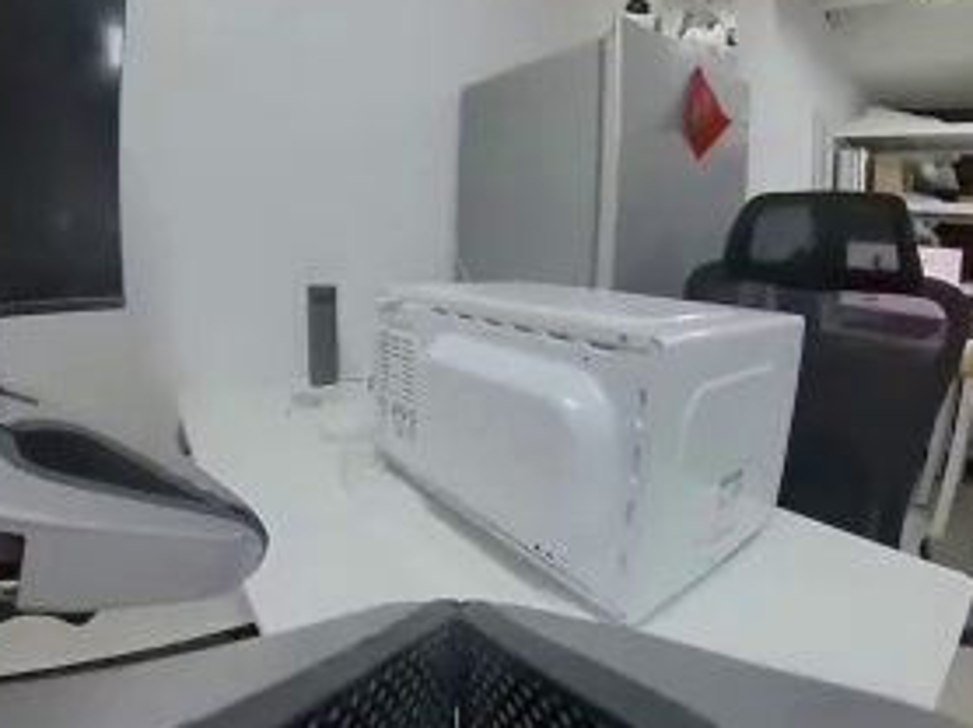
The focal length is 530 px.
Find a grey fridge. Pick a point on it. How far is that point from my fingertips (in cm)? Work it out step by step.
Where the fingertips would meet: at (430, 569), depth ~ 10.7 cm
Grey fridge: at (586, 180), depth ~ 100.3 cm
Ahead = object depth - fingertip depth = 100.3 - 10.7 = 89.6 cm
Right of the fingertips ~ 24.9 cm
Down from the fingertips ~ -32.9 cm
Straight-line distance = sqrt(ahead**2 + right**2 + down**2) = sqrt(89.6**2 + 24.9**2 + (-32.9)**2) = 98.6 cm
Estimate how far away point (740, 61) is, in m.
1.752
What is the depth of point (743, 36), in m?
1.758
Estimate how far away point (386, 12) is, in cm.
119.2
